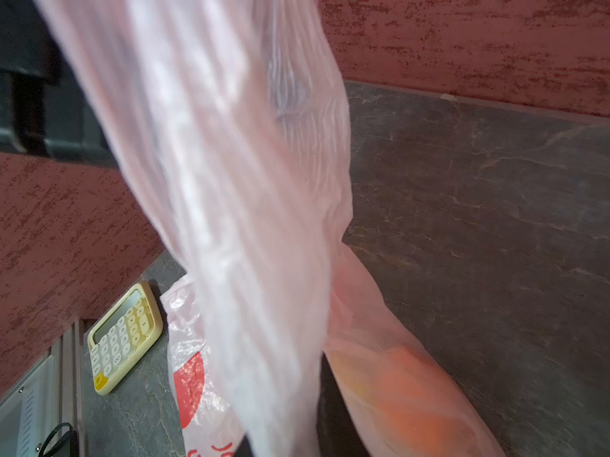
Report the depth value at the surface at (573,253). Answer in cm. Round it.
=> Depth: 25 centimeters.
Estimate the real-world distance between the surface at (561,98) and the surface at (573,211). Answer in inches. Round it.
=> Somewhere around 6 inches.
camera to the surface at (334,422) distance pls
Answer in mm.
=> Maybe 64 millimeters.
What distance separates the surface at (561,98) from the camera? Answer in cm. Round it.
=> Roughly 33 centimeters.
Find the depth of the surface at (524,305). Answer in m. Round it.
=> The camera is 0.24 meters from the surface at (524,305).
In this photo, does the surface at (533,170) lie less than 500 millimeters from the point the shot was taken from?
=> Yes.
